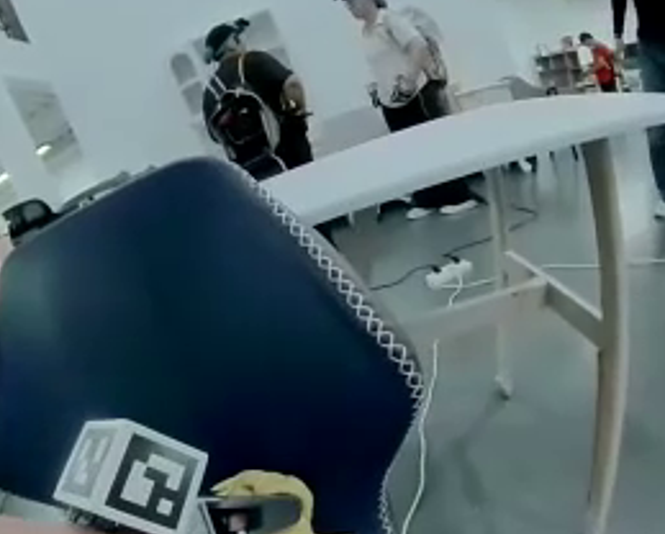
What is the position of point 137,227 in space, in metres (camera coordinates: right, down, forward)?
(-0.164, -0.039, 0.307)

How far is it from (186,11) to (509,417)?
11.902ft

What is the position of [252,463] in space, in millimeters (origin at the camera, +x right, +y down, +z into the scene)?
(-64, 171, 305)

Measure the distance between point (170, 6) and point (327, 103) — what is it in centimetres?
157.7

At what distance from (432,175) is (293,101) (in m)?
1.928

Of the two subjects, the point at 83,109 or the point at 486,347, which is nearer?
the point at 486,347

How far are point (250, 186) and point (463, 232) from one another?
2394 mm

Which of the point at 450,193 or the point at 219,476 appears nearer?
the point at 219,476

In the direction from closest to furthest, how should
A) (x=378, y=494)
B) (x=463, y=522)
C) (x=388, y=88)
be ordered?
(x=378, y=494)
(x=463, y=522)
(x=388, y=88)

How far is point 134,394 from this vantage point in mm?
298

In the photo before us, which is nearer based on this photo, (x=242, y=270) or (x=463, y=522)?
(x=242, y=270)

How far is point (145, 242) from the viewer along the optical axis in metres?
0.304

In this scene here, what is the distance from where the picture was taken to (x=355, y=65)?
10.767ft

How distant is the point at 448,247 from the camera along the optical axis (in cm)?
235.6

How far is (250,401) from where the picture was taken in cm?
29.7

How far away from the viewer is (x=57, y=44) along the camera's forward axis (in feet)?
9.393

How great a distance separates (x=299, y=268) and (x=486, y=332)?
1276 mm

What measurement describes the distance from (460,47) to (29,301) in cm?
402.3

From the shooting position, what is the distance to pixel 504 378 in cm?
107.4

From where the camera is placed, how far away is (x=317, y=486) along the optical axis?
1.020 ft

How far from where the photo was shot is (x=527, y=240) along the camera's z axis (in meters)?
2.061

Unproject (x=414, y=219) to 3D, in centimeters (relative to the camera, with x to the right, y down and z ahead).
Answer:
(62.9, -36.6, 307.9)

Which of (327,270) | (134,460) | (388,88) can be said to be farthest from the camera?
(388,88)
